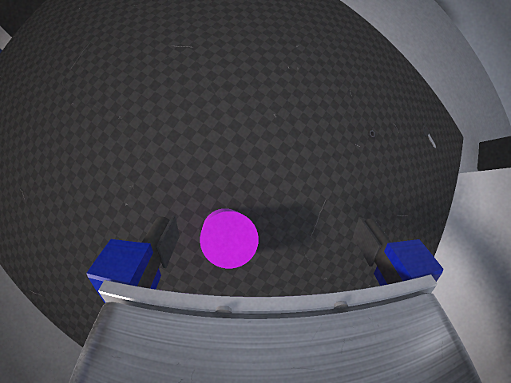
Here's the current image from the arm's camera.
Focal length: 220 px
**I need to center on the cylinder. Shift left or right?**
To center on the cylinder, the arm must translate left.

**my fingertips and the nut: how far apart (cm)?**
Distance from the fingertips to the nut: 25.0 centimetres.

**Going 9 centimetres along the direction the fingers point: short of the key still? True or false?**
True.

